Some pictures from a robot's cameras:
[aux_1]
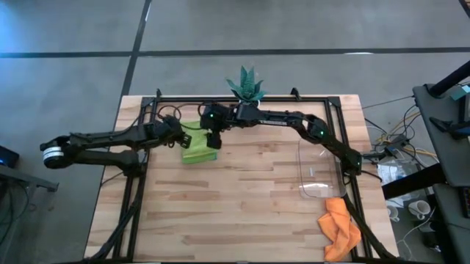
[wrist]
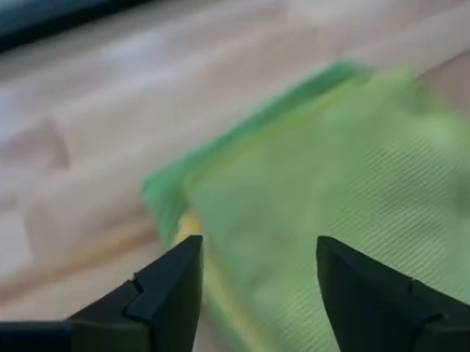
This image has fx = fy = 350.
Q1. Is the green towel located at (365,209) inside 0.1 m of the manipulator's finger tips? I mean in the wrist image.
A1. yes

